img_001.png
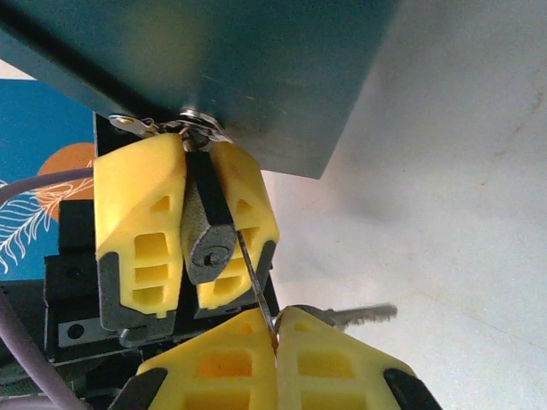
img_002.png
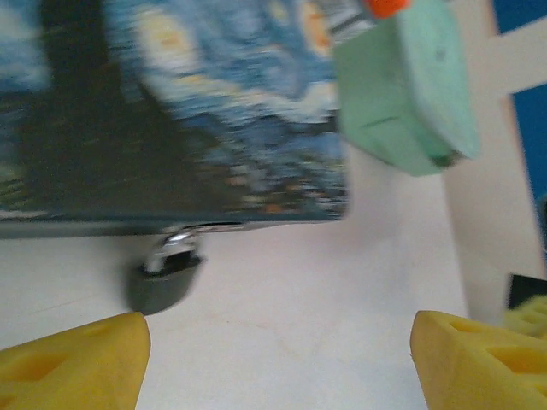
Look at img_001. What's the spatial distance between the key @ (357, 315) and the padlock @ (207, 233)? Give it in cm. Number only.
15.3

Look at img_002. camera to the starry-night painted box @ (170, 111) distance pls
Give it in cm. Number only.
10.9

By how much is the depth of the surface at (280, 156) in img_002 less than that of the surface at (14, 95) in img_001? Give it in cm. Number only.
42.6

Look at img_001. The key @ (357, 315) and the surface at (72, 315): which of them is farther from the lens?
key @ (357, 315)

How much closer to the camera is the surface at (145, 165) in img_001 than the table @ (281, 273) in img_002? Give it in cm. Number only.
15.3

